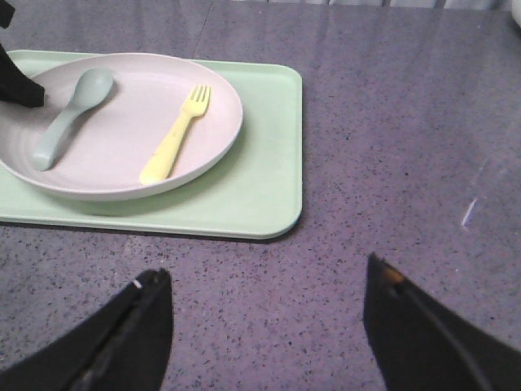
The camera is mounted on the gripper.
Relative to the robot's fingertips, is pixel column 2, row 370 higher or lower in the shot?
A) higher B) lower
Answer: B
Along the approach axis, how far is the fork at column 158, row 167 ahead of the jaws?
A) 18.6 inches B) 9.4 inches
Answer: B
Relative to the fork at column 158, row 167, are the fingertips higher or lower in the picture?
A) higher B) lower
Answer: B
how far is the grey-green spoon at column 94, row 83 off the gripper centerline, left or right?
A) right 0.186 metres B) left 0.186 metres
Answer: B
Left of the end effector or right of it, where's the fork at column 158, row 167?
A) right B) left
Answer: B
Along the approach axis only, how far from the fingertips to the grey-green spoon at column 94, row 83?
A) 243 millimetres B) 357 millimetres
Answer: B
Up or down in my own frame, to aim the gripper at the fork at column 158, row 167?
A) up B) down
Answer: B
